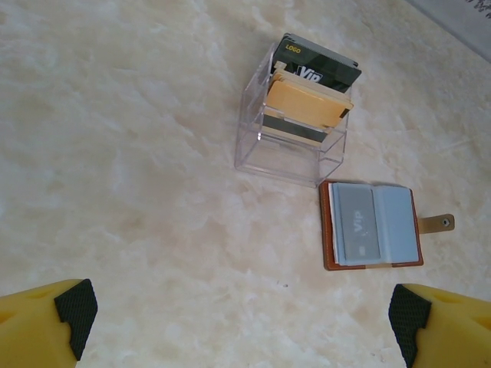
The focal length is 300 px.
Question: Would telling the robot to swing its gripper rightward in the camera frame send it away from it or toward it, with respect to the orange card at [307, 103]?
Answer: toward it

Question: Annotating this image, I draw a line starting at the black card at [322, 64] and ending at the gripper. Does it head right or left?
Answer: left

